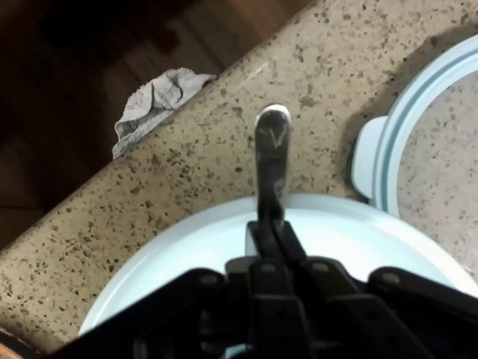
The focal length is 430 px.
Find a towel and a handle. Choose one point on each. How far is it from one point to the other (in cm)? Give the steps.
Towel: pixel (160, 97), depth ~ 33.6 cm
Handle: pixel (370, 133), depth ~ 23.9 cm
Offset across the image ~ 13.4 cm
Depth offset = 33.6 - 23.9 = 9.7 cm
Distance = sqrt(offset across the image**2 + depth offset**2) = sqrt(13.4**2 + 9.7**2) = 16.5 cm
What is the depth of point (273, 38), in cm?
25.5
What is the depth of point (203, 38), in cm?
112.2
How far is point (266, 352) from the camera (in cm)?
8.6
